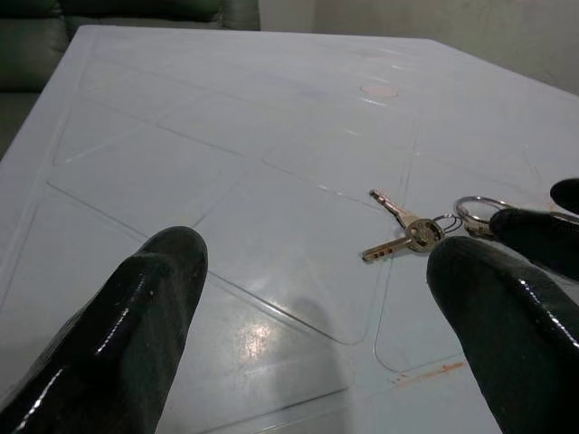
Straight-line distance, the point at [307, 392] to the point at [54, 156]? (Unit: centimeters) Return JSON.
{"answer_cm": 24.0}

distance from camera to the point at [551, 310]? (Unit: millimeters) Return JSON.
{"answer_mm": 63}

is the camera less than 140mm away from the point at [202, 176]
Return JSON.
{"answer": false}

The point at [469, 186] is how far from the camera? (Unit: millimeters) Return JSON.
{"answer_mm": 269}

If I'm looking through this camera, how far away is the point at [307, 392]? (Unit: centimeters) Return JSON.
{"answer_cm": 13.2}

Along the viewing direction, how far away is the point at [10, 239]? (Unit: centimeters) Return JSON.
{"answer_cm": 18.4}

